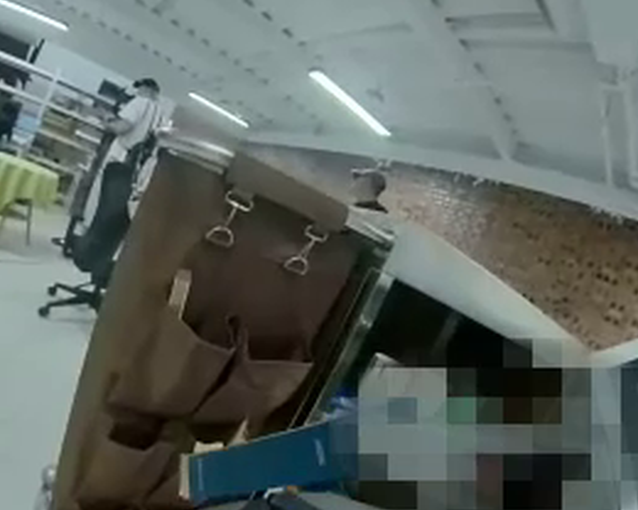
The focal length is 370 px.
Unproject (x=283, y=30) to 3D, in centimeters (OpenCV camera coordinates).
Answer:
(-28.2, -218.1, 334.6)

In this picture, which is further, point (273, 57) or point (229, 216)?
point (273, 57)

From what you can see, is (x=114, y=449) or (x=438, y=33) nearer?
(x=114, y=449)

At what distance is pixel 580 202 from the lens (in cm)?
296.4

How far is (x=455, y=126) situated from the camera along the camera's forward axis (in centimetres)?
371.6

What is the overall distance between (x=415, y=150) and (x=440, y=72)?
1128mm

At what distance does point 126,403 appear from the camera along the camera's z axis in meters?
0.379

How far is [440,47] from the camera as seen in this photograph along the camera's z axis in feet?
8.047

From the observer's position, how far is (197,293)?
1.280ft

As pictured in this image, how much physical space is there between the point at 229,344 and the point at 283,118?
468.8 centimetres

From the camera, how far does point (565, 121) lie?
106.83 inches

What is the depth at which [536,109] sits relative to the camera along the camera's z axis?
2.806 metres

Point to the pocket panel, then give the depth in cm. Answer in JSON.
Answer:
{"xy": [192, 395], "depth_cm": 40.0}

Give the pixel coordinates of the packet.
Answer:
(261,459)

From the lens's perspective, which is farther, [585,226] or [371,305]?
[585,226]

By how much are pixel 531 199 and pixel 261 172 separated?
360.7 centimetres

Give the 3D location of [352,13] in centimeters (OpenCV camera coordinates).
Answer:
(30.7, -189.1, 270.7)

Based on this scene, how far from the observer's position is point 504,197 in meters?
3.484

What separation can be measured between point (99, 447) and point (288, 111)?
4.761m
